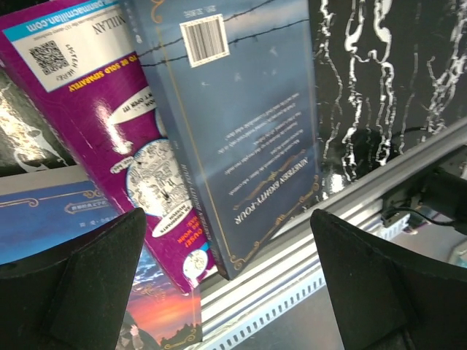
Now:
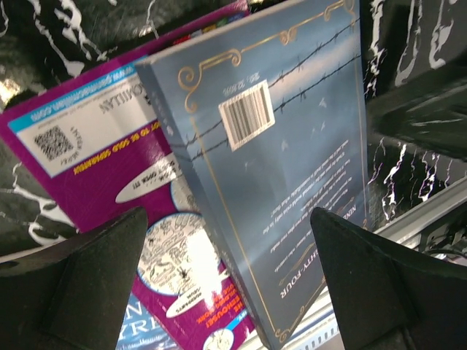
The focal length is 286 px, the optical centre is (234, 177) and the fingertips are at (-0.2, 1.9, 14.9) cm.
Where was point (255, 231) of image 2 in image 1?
[210, 148]
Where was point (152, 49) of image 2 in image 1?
out of view
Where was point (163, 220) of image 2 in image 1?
[149, 145]
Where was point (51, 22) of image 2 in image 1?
out of view
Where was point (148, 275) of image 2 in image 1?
[137, 196]
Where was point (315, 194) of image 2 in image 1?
[267, 133]
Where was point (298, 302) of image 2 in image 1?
[252, 236]
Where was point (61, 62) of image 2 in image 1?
out of view
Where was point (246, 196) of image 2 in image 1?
[203, 113]
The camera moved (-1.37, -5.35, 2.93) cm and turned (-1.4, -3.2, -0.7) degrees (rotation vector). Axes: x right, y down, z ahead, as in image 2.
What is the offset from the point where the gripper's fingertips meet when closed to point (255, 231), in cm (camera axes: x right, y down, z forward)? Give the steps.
Same point in image 1: (210, 148)
Lens distortion: small
With the camera's turn undone = (210, 148) rotated by (1.4, 3.2, 0.7) degrees = (226, 141)
Parallax in y = 141 - 231 = -90 px
Pixels from centre = 141 - 177 = -36 px
Depth = (focal length * move down - pixels from centre * move ahead) / parallax = (286 * (-5.35) - (-36) * 2.93) / (-90) = (-1530.1 - (-105.48)) / (-90) = -1424.62 / (-90) = 15.8 cm
Right of the camera = (x - centre x) * depth / focal length = (255 - 234) * 15.8 / 286 = 1.2 cm
Down from the camera = (y - centre y) * depth / focal length = (231 - 177) * 15.8 / 286 = 3.0 cm
From the fingertips = (right, down, depth) - fingertips = (1.2, 3.0, 15.8) - (-0.2, 1.9, 14.9) = (1.4, 1.1, 0.9) cm
Is that point where the fingertips would close? maybe
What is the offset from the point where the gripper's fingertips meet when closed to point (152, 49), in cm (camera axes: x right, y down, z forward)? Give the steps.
Same point in image 1: out of view, so can't triangulate
Depth by eye: about 12.9 cm
Right of the camera = (x - centre x) * depth / focal length = (152 - 234) * 12.9 / 286 = -3.7 cm
Down from the camera = (y - centre y) * depth / focal length = (49 - 177) * 12.9 / 286 = -5.8 cm
From the fingertips = (right, down, depth) - fingertips = (-3.7, -5.8, 12.9) - (-0.2, 1.9, 14.9) = (-3.5, -7.7, -2.0) cm
Is that point where the fingertips would close? no
